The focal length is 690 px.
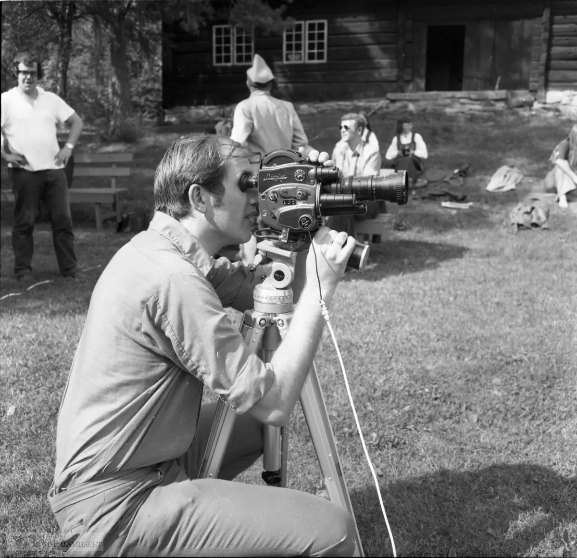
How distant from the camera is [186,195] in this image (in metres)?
2.13

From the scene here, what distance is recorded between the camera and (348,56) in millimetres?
19391

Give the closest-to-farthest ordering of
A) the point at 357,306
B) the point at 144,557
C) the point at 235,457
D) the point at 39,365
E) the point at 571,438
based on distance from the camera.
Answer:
the point at 144,557
the point at 235,457
the point at 571,438
the point at 39,365
the point at 357,306

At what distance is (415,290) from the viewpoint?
6.37 meters

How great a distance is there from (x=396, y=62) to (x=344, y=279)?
538 inches

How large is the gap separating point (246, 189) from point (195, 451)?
953 mm

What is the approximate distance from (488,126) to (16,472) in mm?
15062

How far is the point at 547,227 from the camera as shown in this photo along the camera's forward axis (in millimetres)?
9492

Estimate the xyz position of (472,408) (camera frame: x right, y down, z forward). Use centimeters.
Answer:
(106, 74, 395)

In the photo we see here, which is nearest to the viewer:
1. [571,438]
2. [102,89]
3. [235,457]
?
[235,457]

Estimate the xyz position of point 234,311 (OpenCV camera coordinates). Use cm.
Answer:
(-45, 27, 575)

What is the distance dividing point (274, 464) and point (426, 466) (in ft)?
3.49

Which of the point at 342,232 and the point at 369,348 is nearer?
the point at 342,232

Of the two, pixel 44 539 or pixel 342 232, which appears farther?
pixel 44 539

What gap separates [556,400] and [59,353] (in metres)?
3.18

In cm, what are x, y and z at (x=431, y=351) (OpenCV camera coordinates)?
(99, 50, 474)

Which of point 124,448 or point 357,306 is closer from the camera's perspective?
point 124,448

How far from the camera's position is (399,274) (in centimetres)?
718

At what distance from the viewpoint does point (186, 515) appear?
192 cm

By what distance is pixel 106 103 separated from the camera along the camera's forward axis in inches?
938

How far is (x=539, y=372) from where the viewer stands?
436cm

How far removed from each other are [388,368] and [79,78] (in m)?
27.8

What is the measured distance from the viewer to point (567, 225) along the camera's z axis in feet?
31.6
